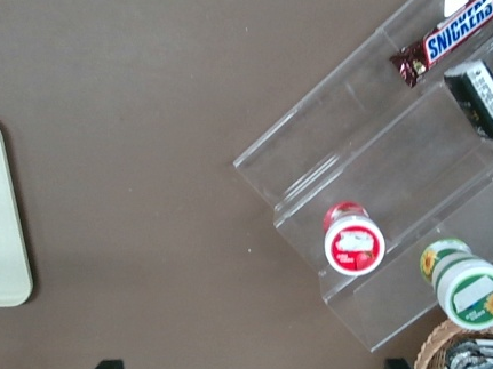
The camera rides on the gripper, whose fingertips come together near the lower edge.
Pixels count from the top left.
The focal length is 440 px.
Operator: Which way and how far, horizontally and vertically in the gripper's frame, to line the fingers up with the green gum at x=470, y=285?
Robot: right by 15.4 centimetres, down by 2.9 centimetres
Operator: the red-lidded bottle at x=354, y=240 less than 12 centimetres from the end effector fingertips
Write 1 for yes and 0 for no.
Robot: 0
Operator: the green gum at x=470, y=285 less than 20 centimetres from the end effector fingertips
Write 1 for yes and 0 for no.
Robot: 0
